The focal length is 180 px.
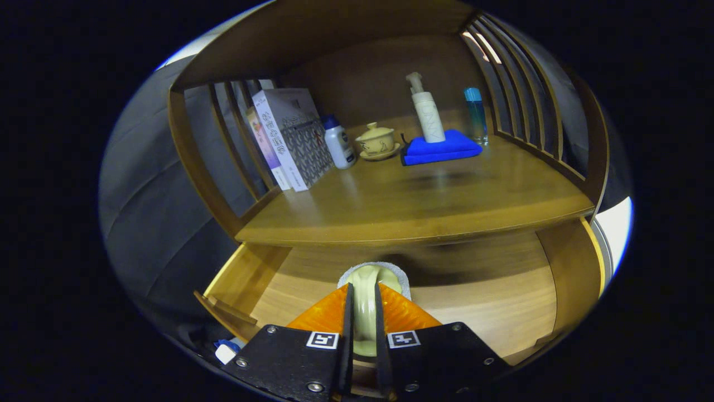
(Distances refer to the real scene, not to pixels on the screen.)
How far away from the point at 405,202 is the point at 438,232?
67 mm

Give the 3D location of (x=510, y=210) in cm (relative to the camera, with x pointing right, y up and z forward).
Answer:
(14.2, -0.2, 13.3)

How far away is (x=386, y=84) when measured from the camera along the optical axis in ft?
1.120

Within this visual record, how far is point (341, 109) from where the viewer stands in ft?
1.356

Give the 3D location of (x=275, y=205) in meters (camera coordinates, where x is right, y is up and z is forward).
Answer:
(-0.169, 0.007, 0.328)

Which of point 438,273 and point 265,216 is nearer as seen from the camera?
point 438,273

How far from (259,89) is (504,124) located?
600 mm

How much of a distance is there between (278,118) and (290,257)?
31.0 cm

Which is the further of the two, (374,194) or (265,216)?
(265,216)

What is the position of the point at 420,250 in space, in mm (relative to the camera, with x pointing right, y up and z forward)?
(88, -73, 258)

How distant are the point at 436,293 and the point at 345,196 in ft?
0.647

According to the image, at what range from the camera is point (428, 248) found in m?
0.256

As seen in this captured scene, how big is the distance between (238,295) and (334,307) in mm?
248

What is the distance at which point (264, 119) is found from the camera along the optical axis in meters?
0.263

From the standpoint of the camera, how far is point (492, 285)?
0.542ft

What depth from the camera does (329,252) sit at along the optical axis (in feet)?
1.054

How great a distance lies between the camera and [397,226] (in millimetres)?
172

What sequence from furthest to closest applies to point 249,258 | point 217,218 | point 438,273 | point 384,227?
point 249,258 → point 217,218 → point 438,273 → point 384,227

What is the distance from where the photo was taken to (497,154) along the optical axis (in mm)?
238

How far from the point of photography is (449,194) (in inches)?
7.49

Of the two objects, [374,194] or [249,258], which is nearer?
[374,194]

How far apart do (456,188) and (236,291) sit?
1.234ft

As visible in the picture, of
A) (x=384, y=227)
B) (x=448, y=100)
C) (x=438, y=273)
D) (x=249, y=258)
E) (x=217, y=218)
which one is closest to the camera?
(x=384, y=227)
